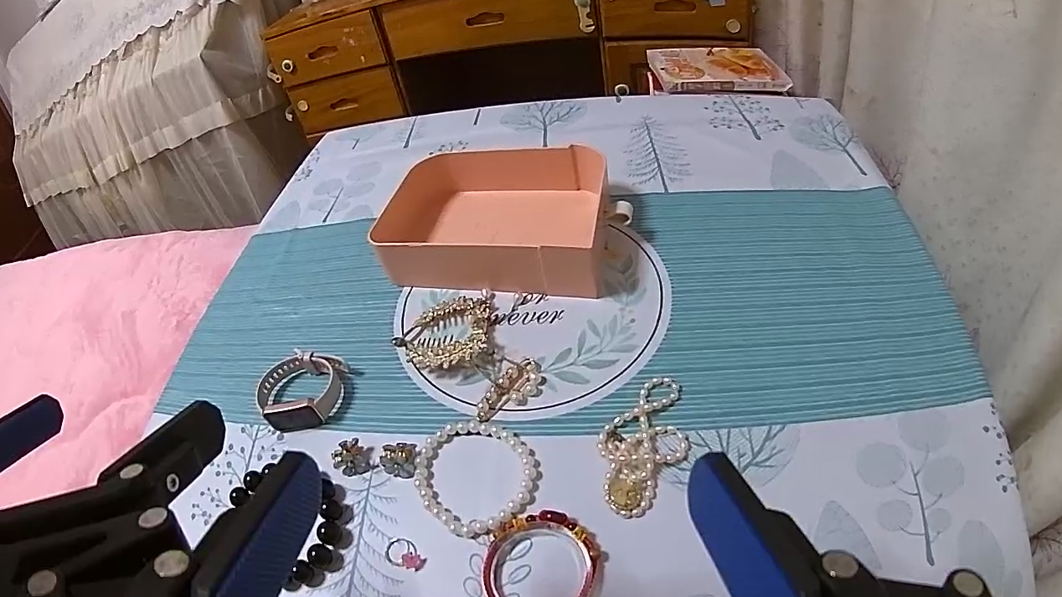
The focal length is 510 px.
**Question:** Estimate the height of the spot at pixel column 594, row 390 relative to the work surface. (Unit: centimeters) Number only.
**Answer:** 0.0

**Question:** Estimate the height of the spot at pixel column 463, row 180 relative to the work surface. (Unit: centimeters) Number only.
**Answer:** 1.5

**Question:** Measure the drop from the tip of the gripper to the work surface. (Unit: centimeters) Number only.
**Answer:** 15.5

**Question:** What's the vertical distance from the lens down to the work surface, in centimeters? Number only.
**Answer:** 27.5

